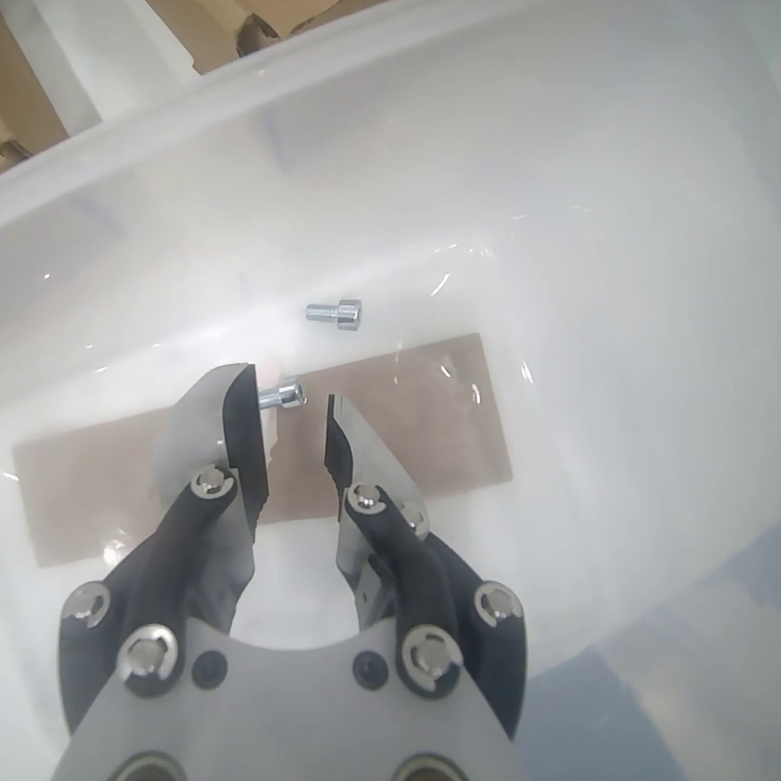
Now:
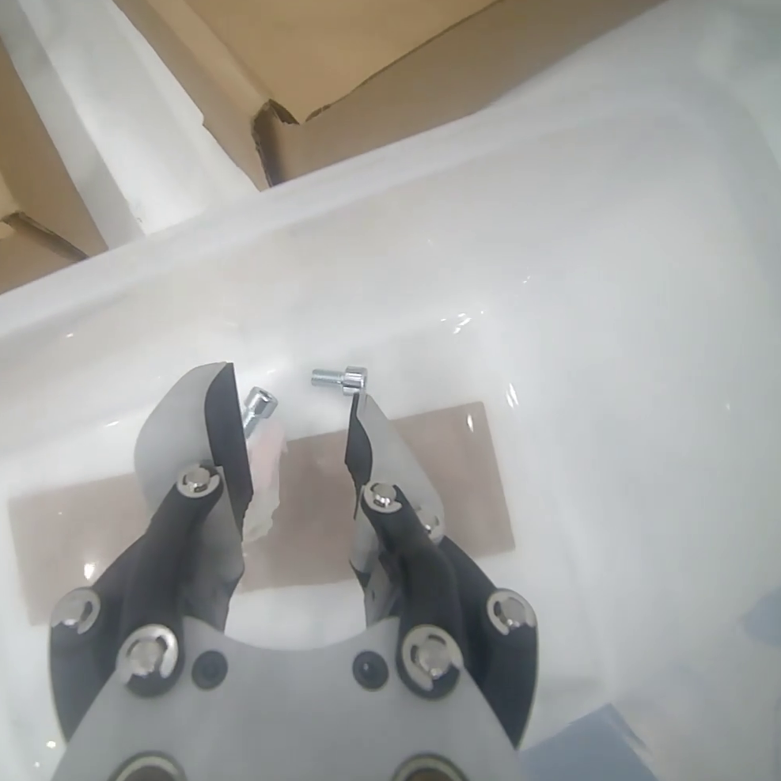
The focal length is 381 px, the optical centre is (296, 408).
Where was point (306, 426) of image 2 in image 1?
[301, 362]
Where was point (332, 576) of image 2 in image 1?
[331, 510]
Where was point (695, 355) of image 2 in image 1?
[694, 283]
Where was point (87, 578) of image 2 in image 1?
[92, 520]
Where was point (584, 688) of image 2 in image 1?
[584, 618]
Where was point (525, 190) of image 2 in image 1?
[518, 120]
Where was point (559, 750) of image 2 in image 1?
[560, 681]
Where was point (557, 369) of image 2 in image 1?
[553, 299]
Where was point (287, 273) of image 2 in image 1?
[280, 211]
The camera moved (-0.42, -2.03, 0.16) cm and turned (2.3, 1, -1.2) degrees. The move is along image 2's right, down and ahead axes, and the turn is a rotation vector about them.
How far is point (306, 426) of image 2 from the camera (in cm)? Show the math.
Same point in image 1: (301, 362)
Lens distortion: small
Without the rotation = (301, 362) rotated by (-2.3, -1, 1.2) degrees = (295, 377)
Shift in y = 377 - 426 = -49 px
Pixels from centre = 377 - 408 = -31 px
Depth = (focal length * move down - pixels from centre * move ahead) / shift = (381 * (-2.03) - (-31) * 0.16) / (-49) = (-773.43 - (-4.96)) / (-49) = -768.47 / (-49) = 15.7 cm
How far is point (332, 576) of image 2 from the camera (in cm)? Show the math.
Same point in image 1: (331, 510)
Lens distortion: small
Without the rotation = (331, 510) rotated by (-2.3, -1, 1.2) degrees = (322, 527)
Shift in y = 527 - 576 = -49 px
Pixels from centre = 527 - 408 = 119 px
Depth = (focal length * move down - pixels from centre * move ahead) / shift = (381 * (-2.03) - 119 * 0.16) / (-49) = (-773.43 - 19.04) / (-49) = -792.47 / (-49) = 16.2 cm
